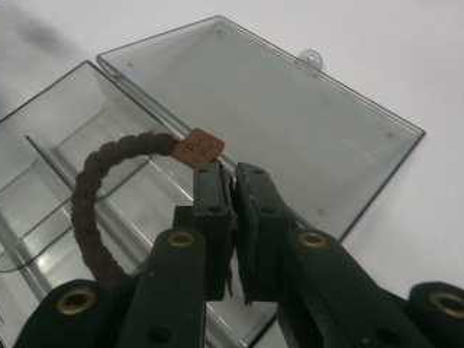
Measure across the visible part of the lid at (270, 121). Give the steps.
Real span ≈ 21.9 cm
Opposite edges: (134, 43), (381, 186)
Span in the image = √((381 − 134)² + (186 − 43)²) = 285 px
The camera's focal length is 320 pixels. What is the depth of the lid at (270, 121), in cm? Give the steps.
Depth = focal length × real span ÷ span in the image = 320 × 21.9 ÷ 285 = 24.6 cm
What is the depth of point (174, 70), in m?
0.25
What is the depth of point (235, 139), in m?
0.22
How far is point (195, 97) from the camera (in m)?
0.24
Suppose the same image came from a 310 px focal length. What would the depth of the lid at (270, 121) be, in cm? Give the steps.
Depth = focal length × real span ÷ span in the image = 310 × 21.9 ÷ 285 = 23.8 cm
